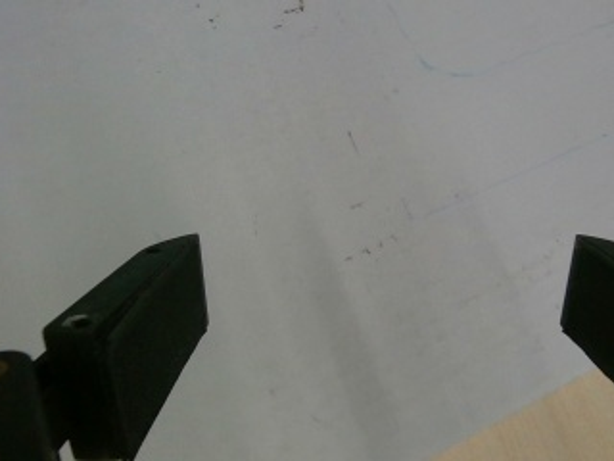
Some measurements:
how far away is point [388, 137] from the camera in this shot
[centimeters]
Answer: 25.3
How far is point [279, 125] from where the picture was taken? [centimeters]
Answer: 25.3
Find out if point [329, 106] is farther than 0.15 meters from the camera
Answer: yes
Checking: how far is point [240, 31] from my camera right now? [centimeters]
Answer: 26.5
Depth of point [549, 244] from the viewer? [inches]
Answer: 9.5
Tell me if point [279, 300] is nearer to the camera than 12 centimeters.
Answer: no
